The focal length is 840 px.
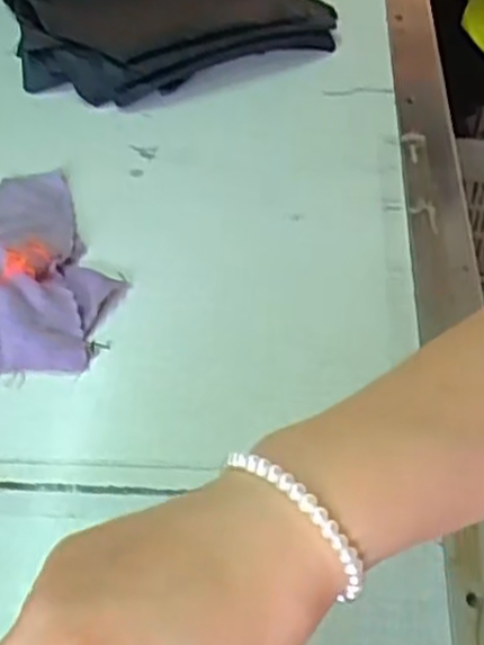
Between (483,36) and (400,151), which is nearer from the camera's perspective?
(400,151)

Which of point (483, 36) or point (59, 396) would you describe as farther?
point (483, 36)

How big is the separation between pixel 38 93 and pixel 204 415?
18.53 inches

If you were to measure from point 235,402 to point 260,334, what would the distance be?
66 mm

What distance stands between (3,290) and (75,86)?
0.329 m

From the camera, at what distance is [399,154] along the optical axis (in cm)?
79.0

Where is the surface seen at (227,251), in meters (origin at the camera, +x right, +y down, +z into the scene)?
(-0.012, -0.059, 0.712)

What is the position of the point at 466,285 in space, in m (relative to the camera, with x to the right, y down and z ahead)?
(0.175, -0.028, 0.672)

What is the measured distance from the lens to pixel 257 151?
0.799 metres

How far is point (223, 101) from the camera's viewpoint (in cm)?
89.5

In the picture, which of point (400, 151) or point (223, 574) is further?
point (400, 151)

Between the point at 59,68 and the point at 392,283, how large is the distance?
452 millimetres

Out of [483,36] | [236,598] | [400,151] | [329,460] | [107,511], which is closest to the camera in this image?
[236,598]

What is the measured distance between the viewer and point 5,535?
0.526 meters

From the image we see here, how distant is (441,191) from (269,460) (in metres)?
0.569

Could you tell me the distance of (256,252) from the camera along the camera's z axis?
710 mm

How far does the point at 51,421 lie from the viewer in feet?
1.924

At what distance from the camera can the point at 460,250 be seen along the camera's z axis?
0.710 m

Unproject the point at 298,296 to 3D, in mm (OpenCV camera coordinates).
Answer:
(44, -20, 667)

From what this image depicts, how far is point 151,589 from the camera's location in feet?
0.708

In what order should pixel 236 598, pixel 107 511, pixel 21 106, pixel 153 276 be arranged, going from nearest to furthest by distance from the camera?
pixel 236 598
pixel 107 511
pixel 153 276
pixel 21 106

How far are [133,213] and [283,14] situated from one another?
0.346 m

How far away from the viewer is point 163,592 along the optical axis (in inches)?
8.46
